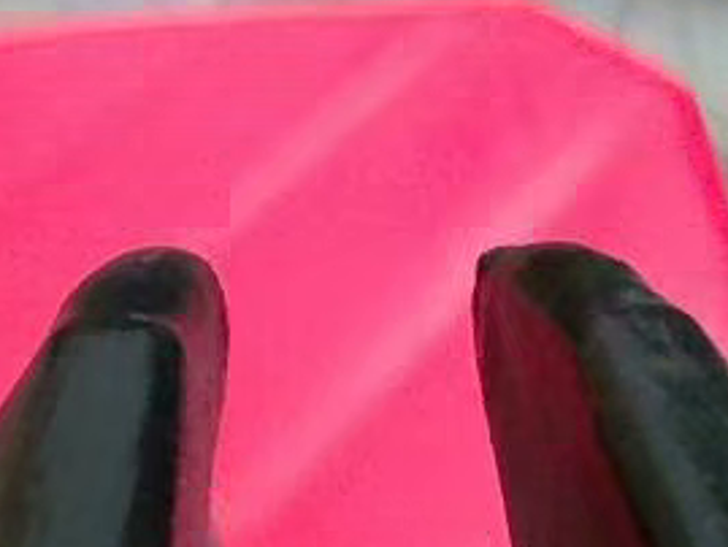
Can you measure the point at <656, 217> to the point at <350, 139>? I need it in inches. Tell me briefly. Roughly 3 in in a straight line.
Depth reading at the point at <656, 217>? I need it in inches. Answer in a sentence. I'd say 9 in.
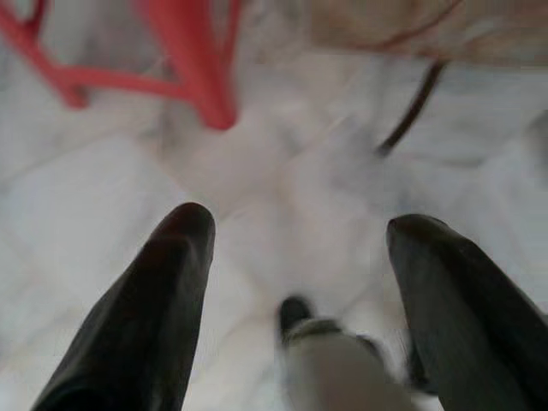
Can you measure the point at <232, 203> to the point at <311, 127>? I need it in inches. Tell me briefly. Roughly 9 in in a straight line.
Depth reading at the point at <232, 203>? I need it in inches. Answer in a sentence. I'd say 26 in.
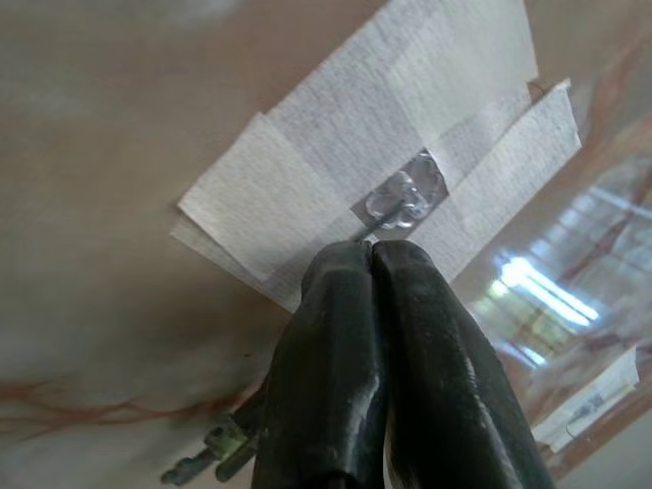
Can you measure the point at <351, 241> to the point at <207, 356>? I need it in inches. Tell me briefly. Roughly 2 in in a straight line.
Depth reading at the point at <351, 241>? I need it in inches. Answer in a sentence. I'd say 4 in.
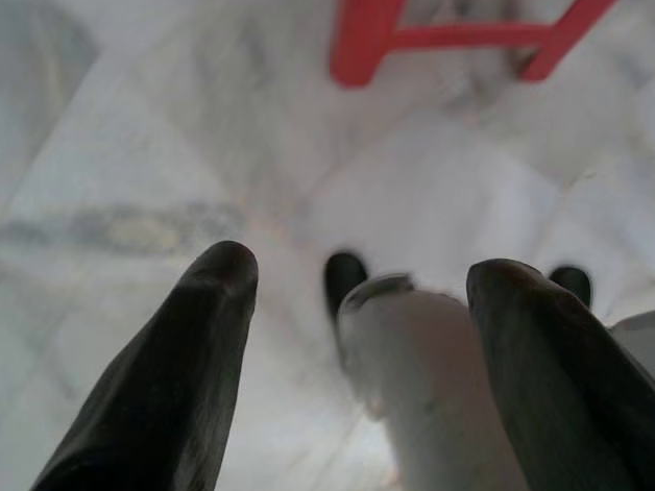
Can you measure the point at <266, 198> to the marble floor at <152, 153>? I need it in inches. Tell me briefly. Roughly 7 in in a straight line.
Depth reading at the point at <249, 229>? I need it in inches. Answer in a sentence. I'd say 25 in.
